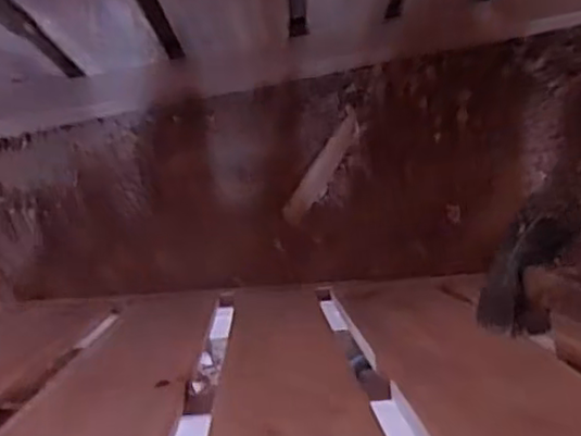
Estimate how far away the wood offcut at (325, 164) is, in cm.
107.7
